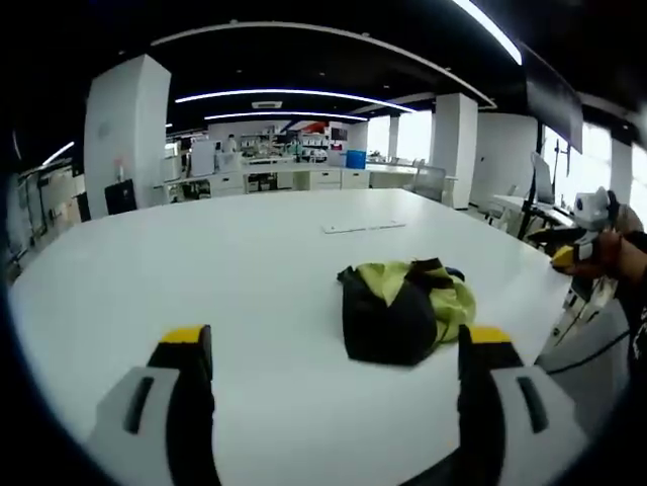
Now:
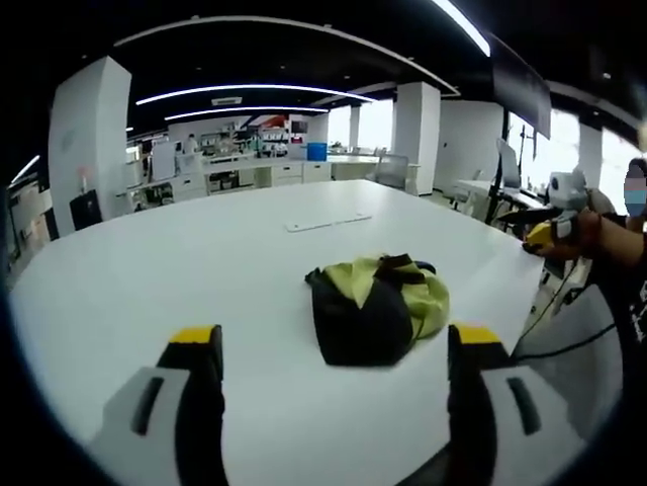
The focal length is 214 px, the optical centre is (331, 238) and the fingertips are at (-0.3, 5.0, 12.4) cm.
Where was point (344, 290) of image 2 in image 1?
[374, 288]
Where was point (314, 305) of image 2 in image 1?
[344, 301]
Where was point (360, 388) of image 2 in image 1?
[380, 385]
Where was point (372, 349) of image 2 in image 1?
[396, 348]
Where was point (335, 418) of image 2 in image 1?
[351, 413]
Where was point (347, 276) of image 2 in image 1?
[378, 276]
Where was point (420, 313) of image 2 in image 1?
[445, 317]
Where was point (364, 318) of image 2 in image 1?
[391, 316]
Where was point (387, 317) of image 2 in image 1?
[414, 318]
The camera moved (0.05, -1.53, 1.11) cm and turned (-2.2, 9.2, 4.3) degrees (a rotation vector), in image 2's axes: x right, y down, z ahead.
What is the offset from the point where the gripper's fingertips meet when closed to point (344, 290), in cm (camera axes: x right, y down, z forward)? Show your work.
Same point in image 1: (374, 288)
Lens distortion: too large to triangulate
Depth ≈ 30.6 cm
Right of the camera ≈ 1.8 cm
Down from the camera ≈ 7.6 cm
From the fingertips = (right, down, depth) - fingertips = (1.8, 7.6, 30.6) - (-0.3, 5.0, 12.4) = (2.1, 2.6, 18.2) cm
Would the fingertips close on that exact spot? no
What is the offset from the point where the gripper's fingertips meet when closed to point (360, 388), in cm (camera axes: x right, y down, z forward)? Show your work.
Same point in image 1: (380, 385)
Lens distortion: too large to triangulate
Depth ≈ 20.3 cm
Right of the camera ≈ 3.3 cm
Down from the camera ≈ 17.5 cm
From the fingertips = (right, down, depth) - fingertips = (3.3, 17.5, 20.3) - (-0.3, 5.0, 12.4) = (3.6, 12.5, 7.9) cm
Would the fingertips close on that exact spot? no
